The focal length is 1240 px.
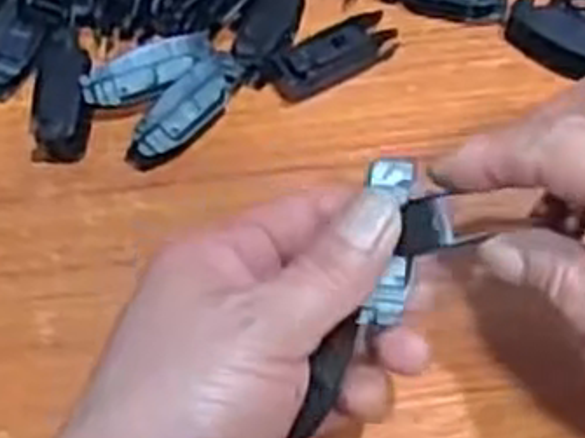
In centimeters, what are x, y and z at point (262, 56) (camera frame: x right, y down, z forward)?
(-1.1, -5.9, 45.3)

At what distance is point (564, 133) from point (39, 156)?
20.3cm

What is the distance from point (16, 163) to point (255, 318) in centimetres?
15.2

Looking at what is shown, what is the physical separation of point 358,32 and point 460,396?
14.5 cm

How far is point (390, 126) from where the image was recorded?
457 mm

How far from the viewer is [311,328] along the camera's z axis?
13.19 inches

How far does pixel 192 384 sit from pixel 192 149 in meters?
0.148

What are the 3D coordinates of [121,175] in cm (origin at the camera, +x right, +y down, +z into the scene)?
(-6.0, -1.6, 44.3)

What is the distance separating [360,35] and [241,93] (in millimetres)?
49

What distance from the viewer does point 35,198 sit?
1.437 ft

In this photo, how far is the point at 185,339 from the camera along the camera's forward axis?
324 millimetres

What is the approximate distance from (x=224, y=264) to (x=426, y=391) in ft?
0.296

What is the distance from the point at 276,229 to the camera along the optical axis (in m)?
0.369

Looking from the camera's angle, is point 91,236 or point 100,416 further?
point 91,236

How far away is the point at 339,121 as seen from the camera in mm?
458

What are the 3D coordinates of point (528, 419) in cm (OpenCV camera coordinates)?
(7.6, 6.5, 39.6)

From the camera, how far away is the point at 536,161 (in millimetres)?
323

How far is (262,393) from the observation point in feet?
1.060

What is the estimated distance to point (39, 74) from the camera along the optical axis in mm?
447
